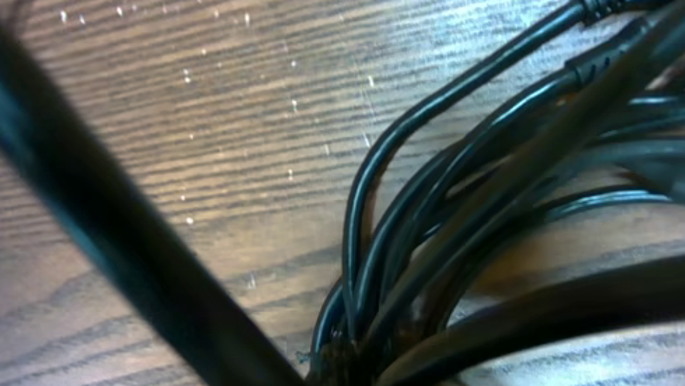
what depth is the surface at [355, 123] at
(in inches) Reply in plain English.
The surface at [355, 123] lies at roughly 4.8in from the camera.
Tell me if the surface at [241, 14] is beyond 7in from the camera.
no
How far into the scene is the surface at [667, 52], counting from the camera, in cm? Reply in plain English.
The distance from the camera to the surface at [667, 52] is 9.2cm.
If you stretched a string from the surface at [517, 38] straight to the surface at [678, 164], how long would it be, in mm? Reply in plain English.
The distance from the surface at [517, 38] to the surface at [678, 164] is 46mm.
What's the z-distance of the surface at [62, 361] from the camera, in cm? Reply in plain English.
From the viewpoint of this photo, the surface at [62, 361] is 16.4cm away.
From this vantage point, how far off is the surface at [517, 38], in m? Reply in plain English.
The surface at [517, 38] has a depth from the camera of 0.107m.
